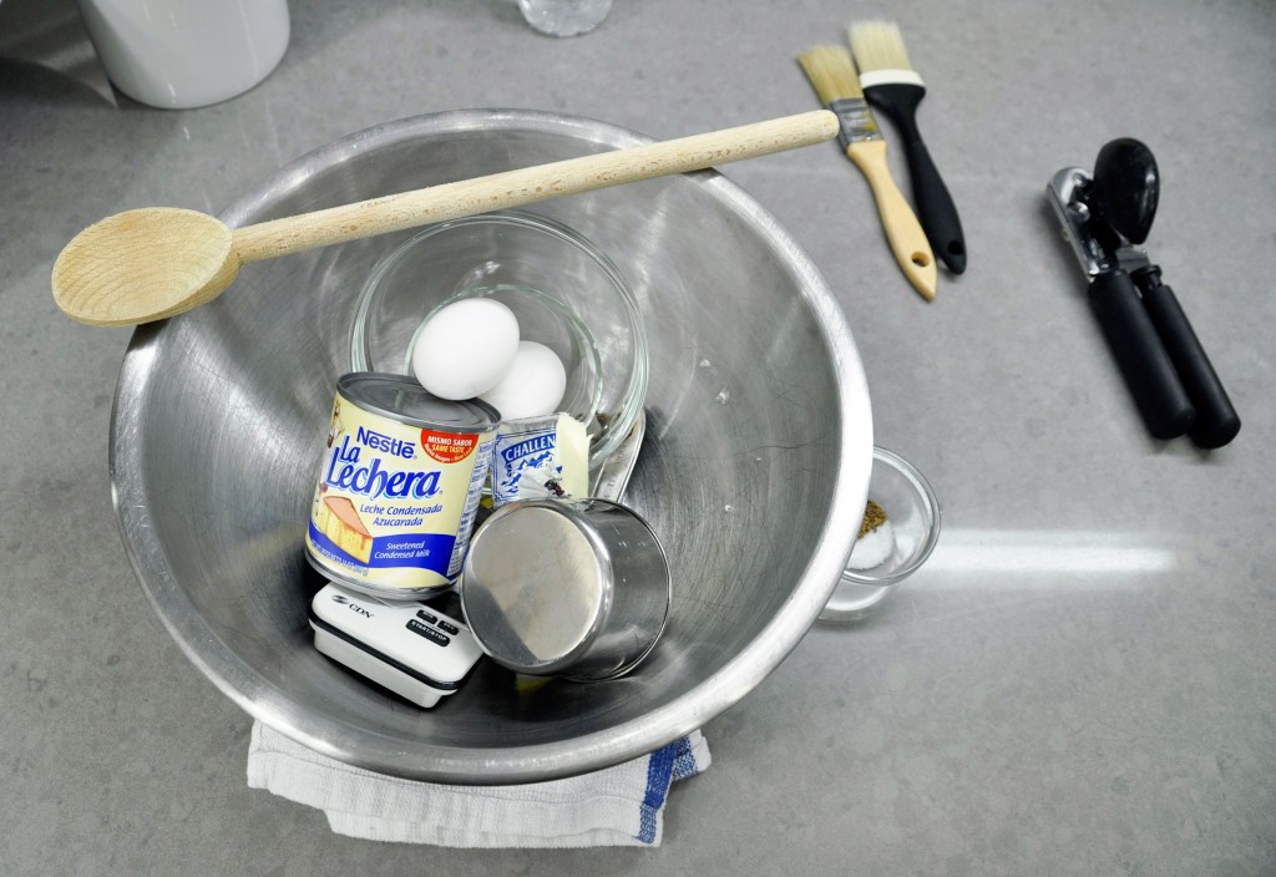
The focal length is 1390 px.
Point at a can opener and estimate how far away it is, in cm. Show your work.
Position in the image: (1138, 295)
Opposite edges: (1095, 161), (1203, 446)
Apparent size = sqrt((1203 - 1095)^2 + (446 - 161)^2) = 305 px
True size: about 18.9 cm
Depth = focal length * true size / apparent size = 1390 * 18.9 / 305 = 86.1 cm
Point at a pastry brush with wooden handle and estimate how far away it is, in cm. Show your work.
Position in the image: (871, 158)
Opposite edges: (818, 46), (933, 295)
Apparent size = sqrt((933 - 818)^2 + (295 - 46)^2) = 274 px
True size: about 18.3 cm
Depth = focal length * true size / apparent size = 1390 * 18.3 / 274 = 92.8 cm
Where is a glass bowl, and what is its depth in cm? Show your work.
Position in the image: (538, 302)
Opposite edges: (378, 263), (646, 354)
Apparent size = sqrt((646 - 378)^2 + (354 - 263)^2) = 283 px
True size: about 16.5 cm
Depth = focal length * true size / apparent size = 1390 * 16.5 / 283 = 81.0 cm
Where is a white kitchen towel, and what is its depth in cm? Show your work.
Position in the image: (481, 806)
Opposite edges: (248, 782), (699, 771)
Apparent size = sqrt((699 - 248)^2 + (782 - 771)^2) = 451 px
True size: about 23.4 cm
Depth = focal length * true size / apparent size = 1390 * 23.4 / 451 = 72.1 cm
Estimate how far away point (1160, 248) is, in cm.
93.1
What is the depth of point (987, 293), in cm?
90.4
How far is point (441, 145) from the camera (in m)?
0.741
